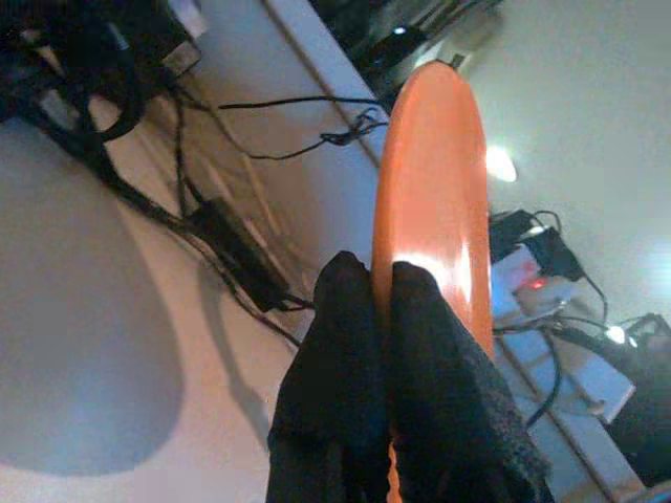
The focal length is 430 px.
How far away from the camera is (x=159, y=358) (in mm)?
240

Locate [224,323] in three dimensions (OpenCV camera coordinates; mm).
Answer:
(-96, 53, 350)

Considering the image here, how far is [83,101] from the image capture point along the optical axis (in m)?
0.297

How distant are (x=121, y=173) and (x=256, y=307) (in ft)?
0.599

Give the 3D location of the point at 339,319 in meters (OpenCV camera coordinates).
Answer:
(0.000, 0.010, 0.073)

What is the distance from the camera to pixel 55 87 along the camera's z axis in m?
0.292

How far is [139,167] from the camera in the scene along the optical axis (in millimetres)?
392

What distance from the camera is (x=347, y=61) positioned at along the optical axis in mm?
443

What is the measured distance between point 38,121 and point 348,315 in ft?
0.955

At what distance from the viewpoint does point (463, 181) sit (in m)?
0.202

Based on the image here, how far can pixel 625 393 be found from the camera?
0.445 metres

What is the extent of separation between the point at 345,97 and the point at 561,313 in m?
0.361

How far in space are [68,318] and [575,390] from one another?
1.538 feet

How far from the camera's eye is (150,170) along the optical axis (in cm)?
41.0

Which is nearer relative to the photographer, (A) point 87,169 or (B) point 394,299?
(B) point 394,299

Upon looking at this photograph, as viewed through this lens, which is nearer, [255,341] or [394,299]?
[394,299]

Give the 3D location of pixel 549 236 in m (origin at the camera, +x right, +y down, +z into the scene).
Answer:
(0.257, -0.028, 0.524)

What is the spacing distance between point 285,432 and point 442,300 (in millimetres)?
36

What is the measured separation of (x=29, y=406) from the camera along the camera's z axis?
15.3 centimetres

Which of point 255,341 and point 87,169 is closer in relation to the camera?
point 87,169

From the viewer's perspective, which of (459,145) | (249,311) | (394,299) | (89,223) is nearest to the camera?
(394,299)

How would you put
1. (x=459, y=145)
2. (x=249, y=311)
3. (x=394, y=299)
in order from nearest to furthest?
(x=394, y=299) → (x=459, y=145) → (x=249, y=311)

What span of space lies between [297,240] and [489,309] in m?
0.284
